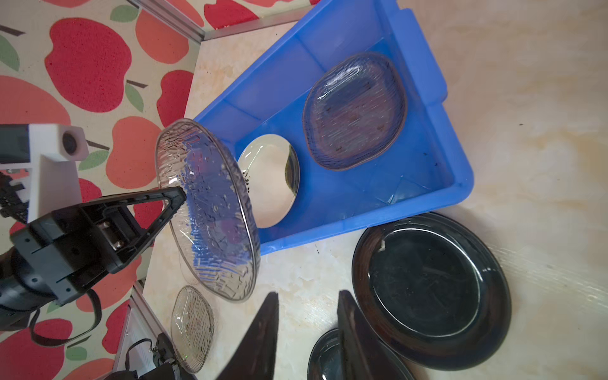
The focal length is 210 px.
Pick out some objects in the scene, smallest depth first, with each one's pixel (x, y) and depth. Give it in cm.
1. black plate: [429, 288], 23.7 cm
2. blue plastic bin: [427, 168], 25.1 cm
3. black plate: [325, 363], 28.7 cm
4. white oval plate: [269, 165], 38.3 cm

